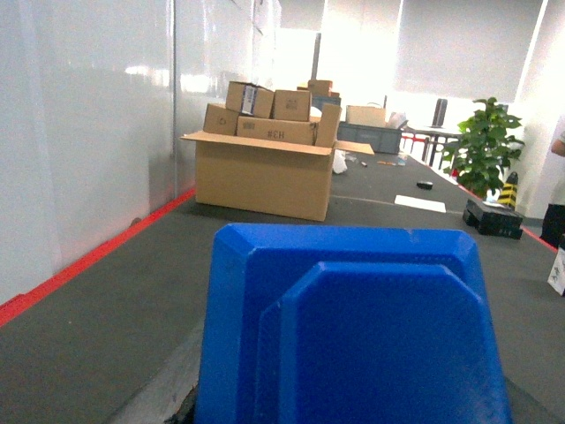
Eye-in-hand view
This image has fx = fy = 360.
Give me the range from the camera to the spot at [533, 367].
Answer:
615 mm
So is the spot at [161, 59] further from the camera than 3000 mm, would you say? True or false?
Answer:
False
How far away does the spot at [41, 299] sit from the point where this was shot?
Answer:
665 mm
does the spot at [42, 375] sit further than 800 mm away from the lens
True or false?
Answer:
False
